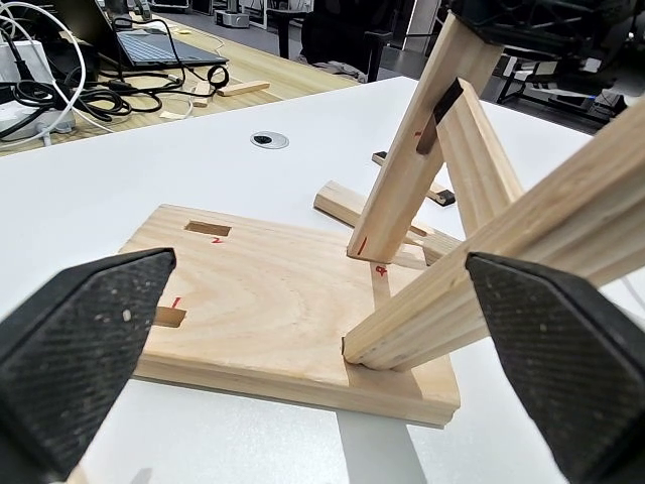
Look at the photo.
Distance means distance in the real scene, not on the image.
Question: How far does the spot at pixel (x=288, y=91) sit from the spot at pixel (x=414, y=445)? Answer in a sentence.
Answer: Going straight from the spot at pixel (x=414, y=445) to the spot at pixel (x=288, y=91) covers 68.9cm.

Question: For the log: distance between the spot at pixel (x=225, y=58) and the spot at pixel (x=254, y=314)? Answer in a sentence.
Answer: Measured in 3D, the distance from the spot at pixel (x=225, y=58) to the spot at pixel (x=254, y=314) is 79.1cm.

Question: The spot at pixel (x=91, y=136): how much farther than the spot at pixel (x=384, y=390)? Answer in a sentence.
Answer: How much farther the spot at pixel (x=91, y=136) is than the spot at pixel (x=384, y=390) from the camera: 22.3cm.

